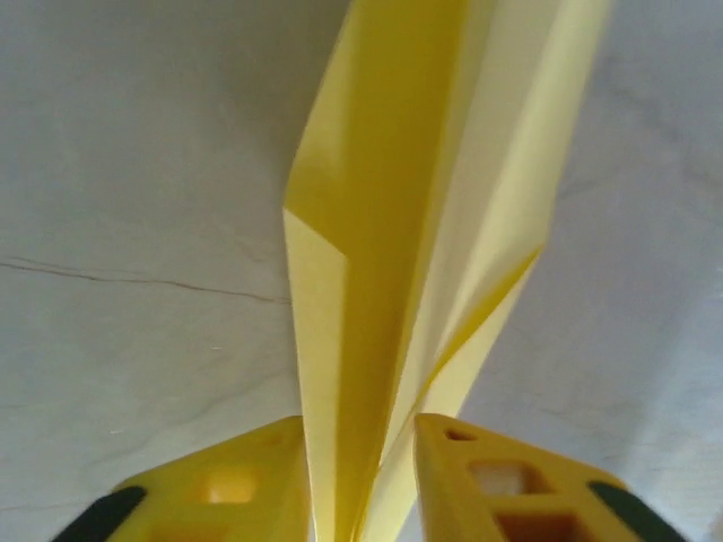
Looking at this photo, what's the depth of the narrow folded yellow paper plane at [419, 226] in mm?
=> 107 millimeters.
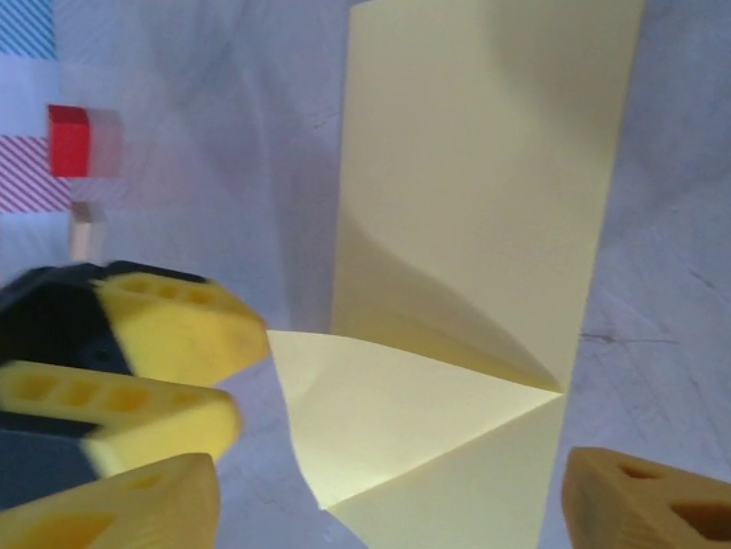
Looking at this photo, what's the depth of the paper at [492, 164] in mm?
=> 134 millimeters.
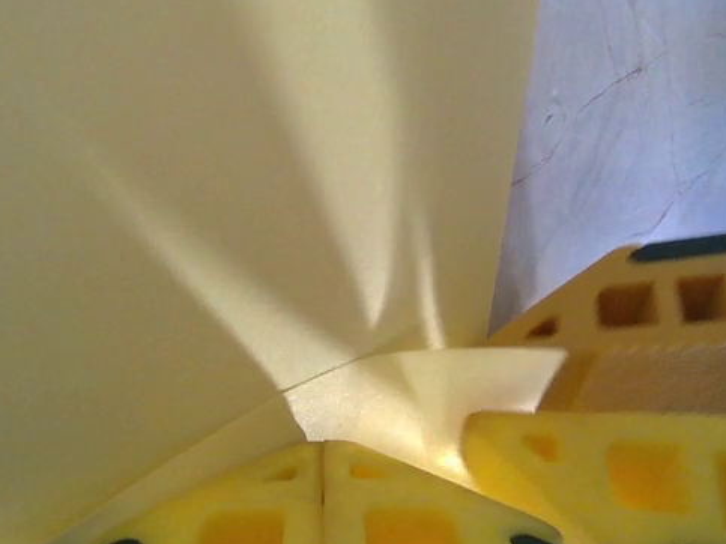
Looking at this photo, what's the depth of the yellow paper sheet at [173, 160] in mm?
=> 61 millimeters.
